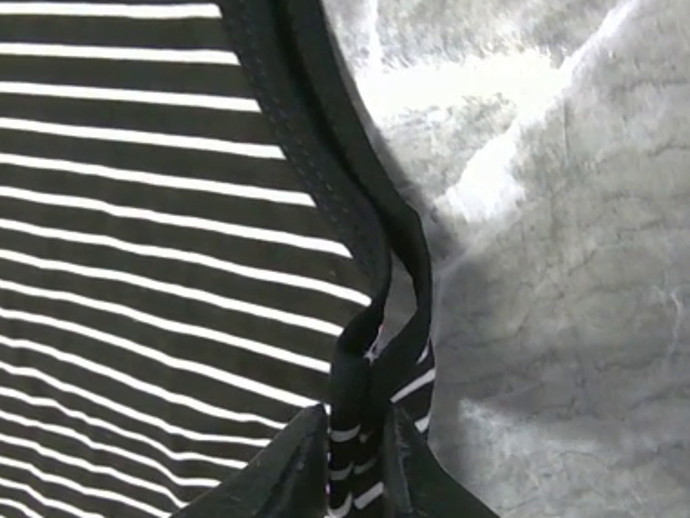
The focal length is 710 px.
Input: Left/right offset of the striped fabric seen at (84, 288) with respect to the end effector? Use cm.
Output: left 7.7 cm
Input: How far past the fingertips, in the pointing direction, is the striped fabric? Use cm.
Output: 5.4 cm
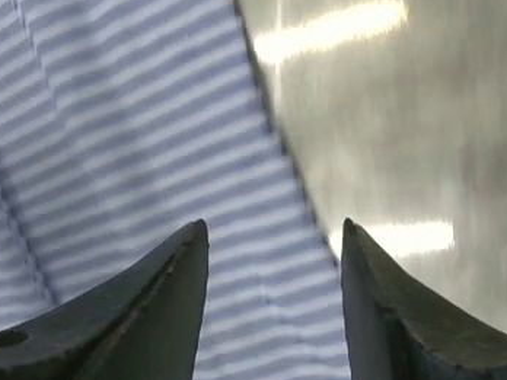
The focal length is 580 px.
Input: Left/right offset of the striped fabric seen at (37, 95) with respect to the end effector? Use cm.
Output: left 11.5 cm
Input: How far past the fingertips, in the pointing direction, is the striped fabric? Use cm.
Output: 11.4 cm
